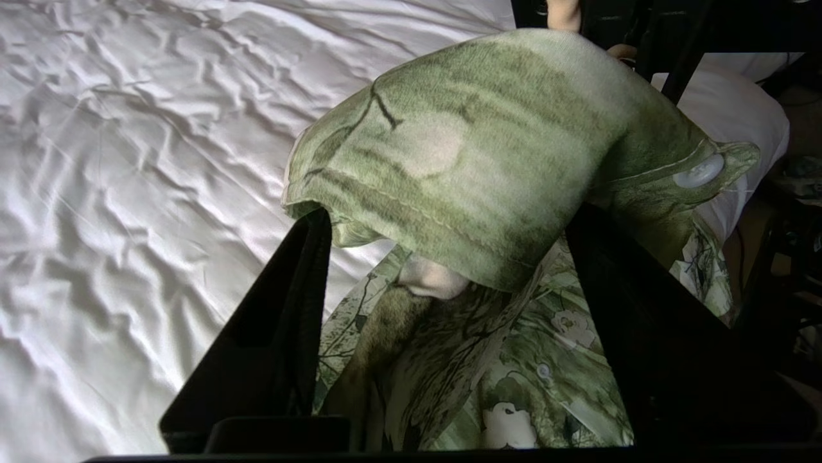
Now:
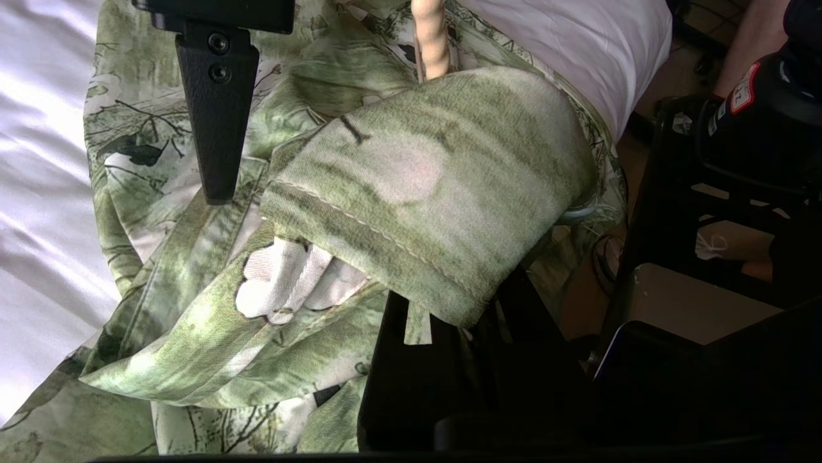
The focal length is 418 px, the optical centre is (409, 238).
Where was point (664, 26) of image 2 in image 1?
[780, 132]
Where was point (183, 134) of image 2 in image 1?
hidden
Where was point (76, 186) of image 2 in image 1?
[350, 279]
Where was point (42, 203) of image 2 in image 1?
[333, 290]
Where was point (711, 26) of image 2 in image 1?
out of view
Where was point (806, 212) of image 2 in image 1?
out of view
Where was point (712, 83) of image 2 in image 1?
out of view
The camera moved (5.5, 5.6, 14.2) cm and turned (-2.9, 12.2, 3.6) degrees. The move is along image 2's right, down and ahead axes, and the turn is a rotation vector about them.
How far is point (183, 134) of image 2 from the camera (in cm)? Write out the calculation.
In image 1: hidden, so can't triangulate
Depth: about 26.6 cm
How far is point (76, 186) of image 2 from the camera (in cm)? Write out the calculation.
In image 1: (350, 279)
Lens distortion: small
Without the rotation = (350, 279) rotated by (2.9, -12.2, -3.6) degrees = (258, 266)
Disparity in x = 258 - 76 = 182 px
Pixels from centre = 258 - 409 = -151 px
Depth = (focal length * move right - pixels from centre * move ahead) / disparity = (418 * 5.5 - (-151) * 14.2) / 182 = (2299 - (-2144.2)) / 182 = 4443.2 / 182 = 24.4 cm
